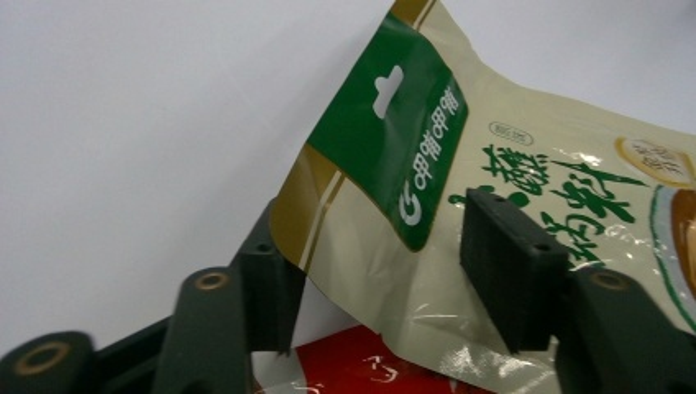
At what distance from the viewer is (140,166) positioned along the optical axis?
0.15m

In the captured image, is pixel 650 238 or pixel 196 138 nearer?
pixel 650 238

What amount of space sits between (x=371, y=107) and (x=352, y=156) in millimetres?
20

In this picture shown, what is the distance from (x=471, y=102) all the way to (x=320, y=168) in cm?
8.7

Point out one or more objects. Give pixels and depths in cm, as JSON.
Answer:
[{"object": "red packet", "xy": [370, 361], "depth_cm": 9.9}, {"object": "pouch", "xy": [394, 140], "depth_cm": 10.7}]

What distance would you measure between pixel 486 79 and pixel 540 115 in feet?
0.09

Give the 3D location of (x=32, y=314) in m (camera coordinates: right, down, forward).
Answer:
(-0.112, 0.042, 0.126)

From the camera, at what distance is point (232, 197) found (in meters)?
0.14

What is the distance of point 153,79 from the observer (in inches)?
6.60

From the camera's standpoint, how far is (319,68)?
6.60 inches

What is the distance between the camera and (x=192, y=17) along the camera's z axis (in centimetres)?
18.4

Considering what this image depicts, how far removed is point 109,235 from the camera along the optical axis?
137 mm

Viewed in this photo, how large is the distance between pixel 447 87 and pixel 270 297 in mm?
103

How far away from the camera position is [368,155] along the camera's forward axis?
98mm

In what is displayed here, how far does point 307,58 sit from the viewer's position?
0.558 feet

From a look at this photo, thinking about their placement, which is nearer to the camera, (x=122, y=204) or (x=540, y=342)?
(x=540, y=342)

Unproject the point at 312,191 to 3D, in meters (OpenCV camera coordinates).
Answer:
(-0.008, -0.001, 0.083)

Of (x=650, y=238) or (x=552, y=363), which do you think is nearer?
(x=552, y=363)
